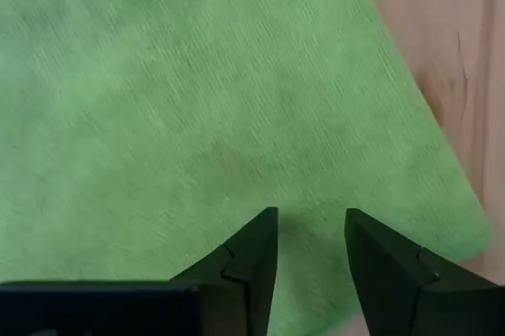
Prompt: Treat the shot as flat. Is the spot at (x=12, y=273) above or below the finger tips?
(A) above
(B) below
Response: B

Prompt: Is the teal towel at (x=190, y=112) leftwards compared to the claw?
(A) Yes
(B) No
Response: A

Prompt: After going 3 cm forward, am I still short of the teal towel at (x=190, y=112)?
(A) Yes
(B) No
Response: B

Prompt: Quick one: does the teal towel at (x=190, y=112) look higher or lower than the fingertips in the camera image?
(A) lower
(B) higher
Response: B

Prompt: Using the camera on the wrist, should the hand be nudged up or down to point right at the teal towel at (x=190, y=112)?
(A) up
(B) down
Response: A

